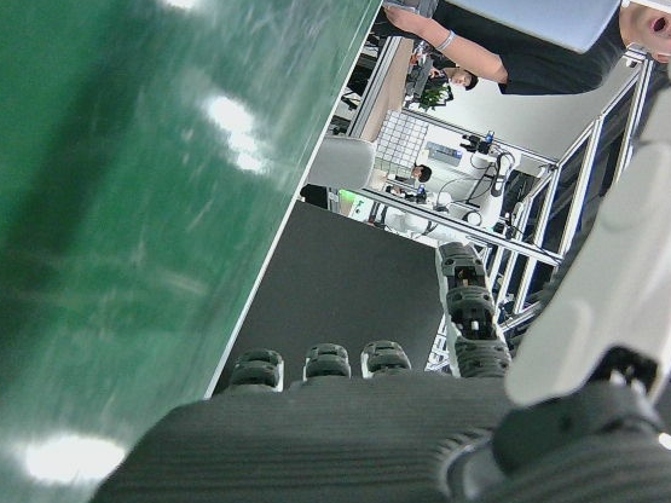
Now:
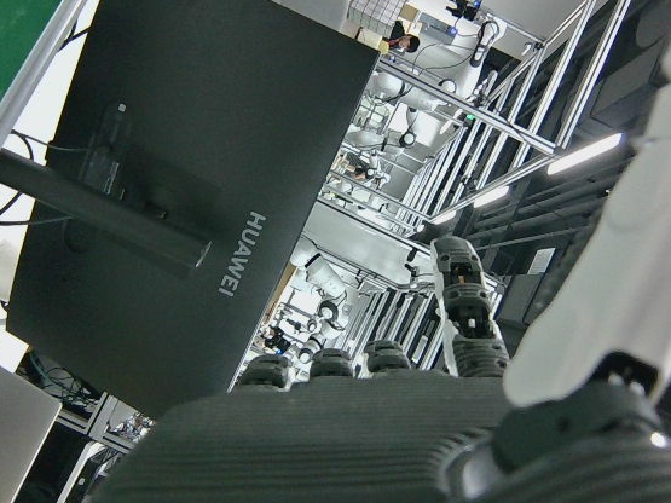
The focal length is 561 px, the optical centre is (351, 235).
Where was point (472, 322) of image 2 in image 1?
on the gripper
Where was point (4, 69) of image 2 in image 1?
hidden
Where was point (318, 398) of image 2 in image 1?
on the gripper
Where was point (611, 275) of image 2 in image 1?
on the gripper
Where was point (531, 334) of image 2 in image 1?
on the gripper
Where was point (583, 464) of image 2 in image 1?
on the gripper
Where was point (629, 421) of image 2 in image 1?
on the gripper
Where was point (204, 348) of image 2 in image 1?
out of view
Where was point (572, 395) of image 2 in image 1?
on the gripper
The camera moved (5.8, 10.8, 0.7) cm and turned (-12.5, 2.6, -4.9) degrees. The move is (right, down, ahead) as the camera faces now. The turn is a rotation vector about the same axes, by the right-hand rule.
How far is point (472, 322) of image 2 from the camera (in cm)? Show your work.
Match in image 1: it moves with the camera, so can't triangulate
Estimated depth: about 19.4 cm
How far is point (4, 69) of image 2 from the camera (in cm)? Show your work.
Match in image 1: hidden, so can't triangulate
Estimated depth: about 25.0 cm
